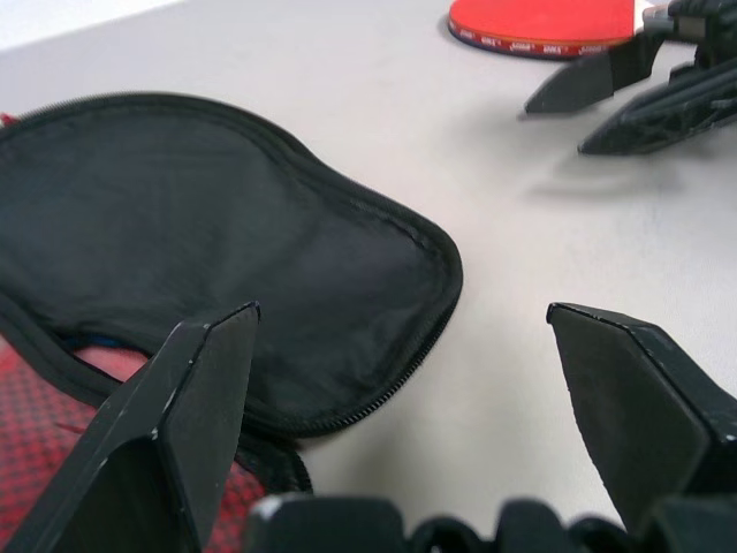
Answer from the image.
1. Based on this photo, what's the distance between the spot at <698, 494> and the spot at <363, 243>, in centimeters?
About 14.8cm, straight-line.
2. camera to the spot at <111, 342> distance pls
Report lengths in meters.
The camera is 0.158m from the spot at <111, 342>.
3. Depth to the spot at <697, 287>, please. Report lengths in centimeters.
17.8cm.
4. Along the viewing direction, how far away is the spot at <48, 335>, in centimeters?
Depth: 15.4cm.
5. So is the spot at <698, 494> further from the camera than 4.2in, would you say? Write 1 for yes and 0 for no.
0
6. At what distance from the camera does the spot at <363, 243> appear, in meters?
Close to 0.194m.
